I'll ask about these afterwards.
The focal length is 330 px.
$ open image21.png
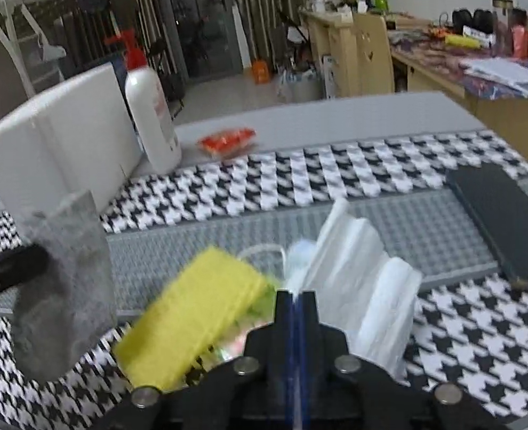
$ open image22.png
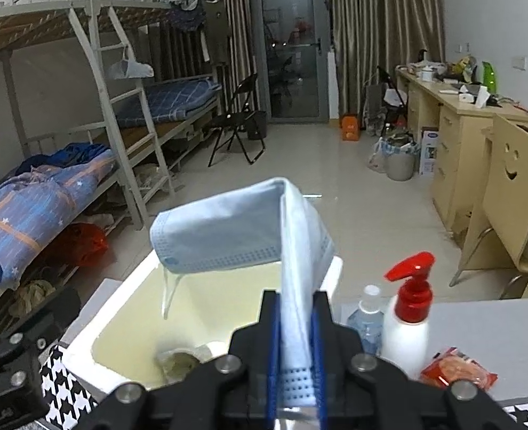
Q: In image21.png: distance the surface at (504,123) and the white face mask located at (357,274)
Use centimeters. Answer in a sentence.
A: Going straight from the surface at (504,123) to the white face mask located at (357,274) covers 65.7 cm.
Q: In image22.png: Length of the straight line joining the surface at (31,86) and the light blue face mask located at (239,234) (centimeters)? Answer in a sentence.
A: The straight-line distance between the surface at (31,86) and the light blue face mask located at (239,234) is 278.1 cm.
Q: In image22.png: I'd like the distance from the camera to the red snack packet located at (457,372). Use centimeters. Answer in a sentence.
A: The estimated depth of the red snack packet located at (457,372) from the camera is 27.8 cm.
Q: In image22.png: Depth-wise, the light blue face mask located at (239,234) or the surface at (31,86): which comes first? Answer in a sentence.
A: Comparing the light blue face mask located at (239,234) and the surface at (31,86), the smaller distance from the camera belongs to the light blue face mask located at (239,234).
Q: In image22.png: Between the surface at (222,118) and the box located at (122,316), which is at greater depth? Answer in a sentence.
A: Between the box located at (122,316) and the surface at (222,118), the one that lies farther from the camera is the surface at (222,118).
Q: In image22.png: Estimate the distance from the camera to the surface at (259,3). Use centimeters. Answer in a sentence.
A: The camera sees the surface at (259,3) at a depth of 313.5 cm.
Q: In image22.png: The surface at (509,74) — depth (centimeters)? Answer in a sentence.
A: Measured from the camera, the surface at (509,74) is 156.9 cm away.
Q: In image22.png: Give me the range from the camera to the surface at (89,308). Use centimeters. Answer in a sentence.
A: The depth of the surface at (89,308) is 46.4 cm.
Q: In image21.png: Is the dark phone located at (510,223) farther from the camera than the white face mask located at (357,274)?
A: yes
